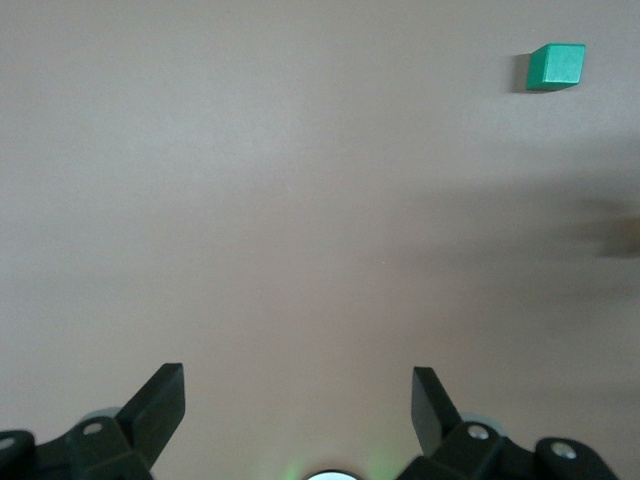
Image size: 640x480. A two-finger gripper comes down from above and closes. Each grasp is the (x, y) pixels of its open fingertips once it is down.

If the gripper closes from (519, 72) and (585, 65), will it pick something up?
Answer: Yes

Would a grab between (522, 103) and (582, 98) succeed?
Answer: No

